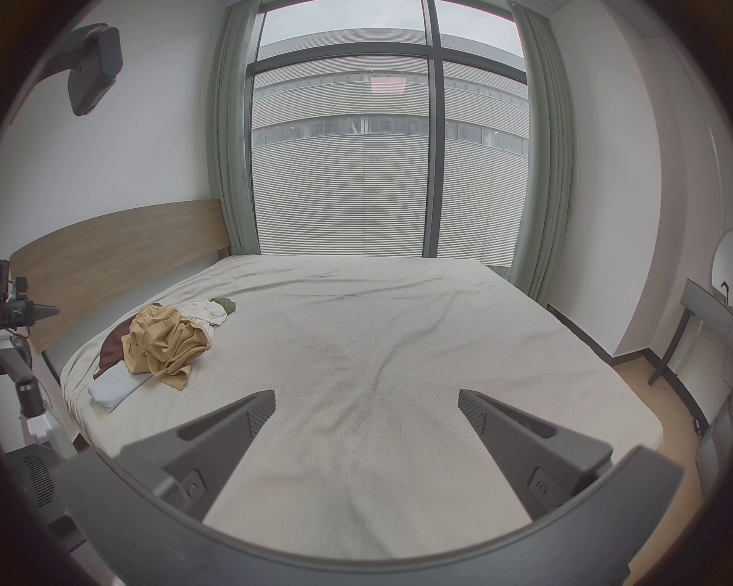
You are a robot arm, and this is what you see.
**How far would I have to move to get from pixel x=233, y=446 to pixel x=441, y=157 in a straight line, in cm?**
154.6 cm

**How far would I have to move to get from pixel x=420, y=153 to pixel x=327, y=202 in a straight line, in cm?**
78.2 cm

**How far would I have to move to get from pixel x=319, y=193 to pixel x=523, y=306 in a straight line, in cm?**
145.7 cm

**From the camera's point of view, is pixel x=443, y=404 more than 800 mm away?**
No

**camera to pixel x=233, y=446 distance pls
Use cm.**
Somewhere near 5.4 cm.

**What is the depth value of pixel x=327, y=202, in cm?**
Roughly 139.2 cm.

